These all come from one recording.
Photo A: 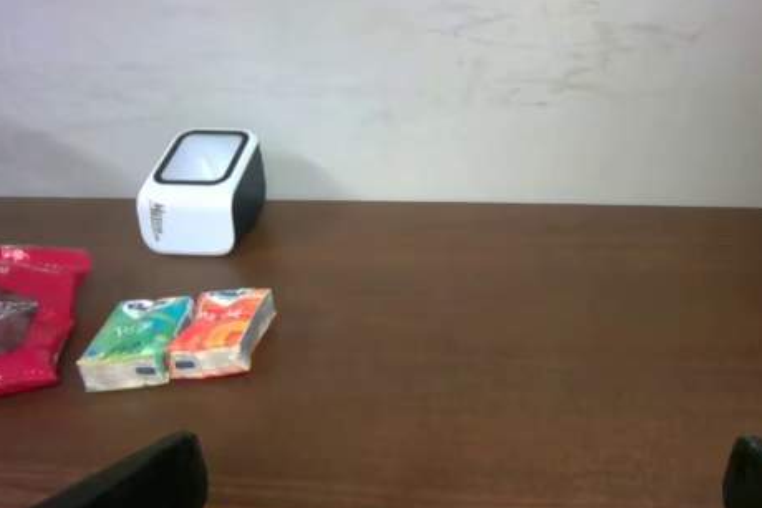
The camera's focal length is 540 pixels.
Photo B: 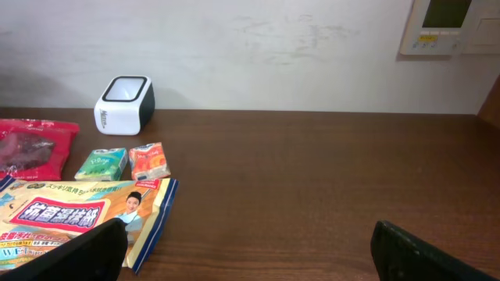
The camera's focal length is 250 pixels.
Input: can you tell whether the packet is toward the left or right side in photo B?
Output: left
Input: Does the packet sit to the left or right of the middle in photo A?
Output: left
